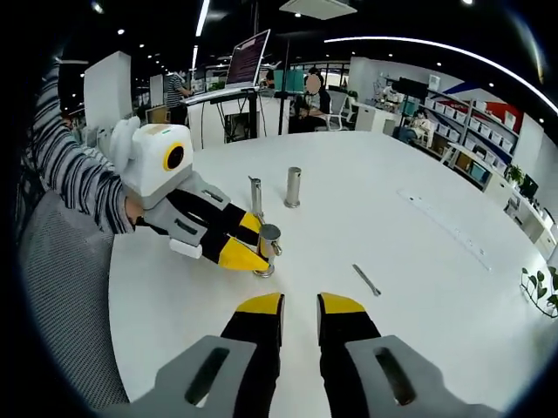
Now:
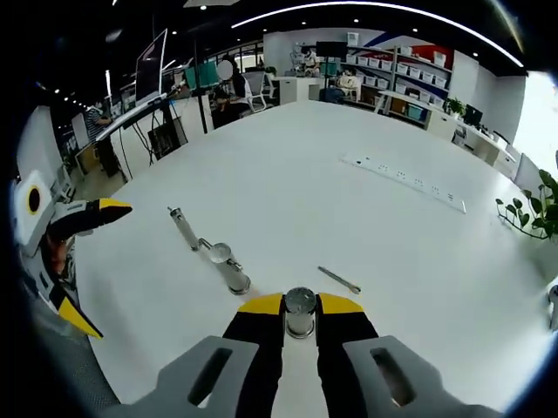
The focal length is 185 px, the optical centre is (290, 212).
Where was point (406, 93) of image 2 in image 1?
[474, 151]
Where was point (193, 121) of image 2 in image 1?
[270, 120]
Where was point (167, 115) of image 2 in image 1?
[252, 106]
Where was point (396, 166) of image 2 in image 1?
[442, 212]
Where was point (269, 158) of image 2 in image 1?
[338, 172]
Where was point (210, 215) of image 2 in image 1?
[276, 199]
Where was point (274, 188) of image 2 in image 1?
[335, 196]
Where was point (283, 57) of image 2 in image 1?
[367, 84]
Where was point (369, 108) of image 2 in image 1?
[436, 157]
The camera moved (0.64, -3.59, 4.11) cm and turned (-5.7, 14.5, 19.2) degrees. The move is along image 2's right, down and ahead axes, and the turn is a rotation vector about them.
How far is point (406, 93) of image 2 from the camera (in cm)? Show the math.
Same point in image 1: (474, 151)
Lens distortion: too large to triangulate
Estimated depth ≈ 324.0 cm
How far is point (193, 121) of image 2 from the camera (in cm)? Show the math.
Same point in image 1: (270, 120)
Lens distortion: too large to triangulate
Estimated depth ≈ 160.7 cm
